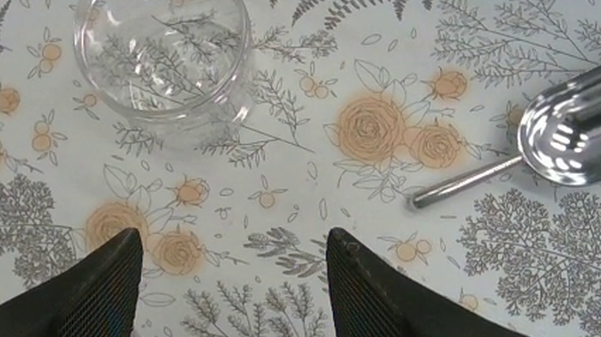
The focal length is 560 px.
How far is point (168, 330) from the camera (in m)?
0.341
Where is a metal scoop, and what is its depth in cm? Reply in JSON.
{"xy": [596, 127], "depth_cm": 30.2}
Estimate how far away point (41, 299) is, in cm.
9.6
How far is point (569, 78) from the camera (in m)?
0.335
